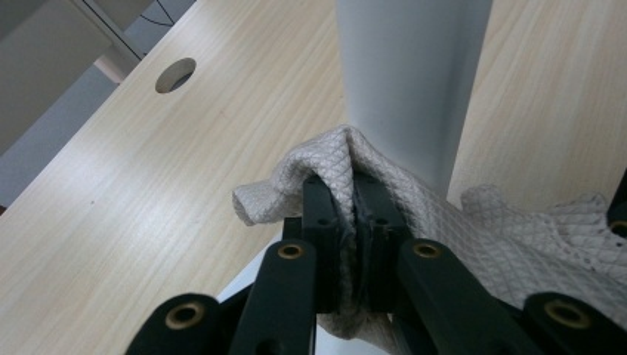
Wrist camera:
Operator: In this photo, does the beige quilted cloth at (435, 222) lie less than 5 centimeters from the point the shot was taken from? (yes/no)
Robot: no
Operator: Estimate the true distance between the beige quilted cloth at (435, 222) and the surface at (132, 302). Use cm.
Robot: 19.0
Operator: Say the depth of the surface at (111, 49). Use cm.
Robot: 140.3
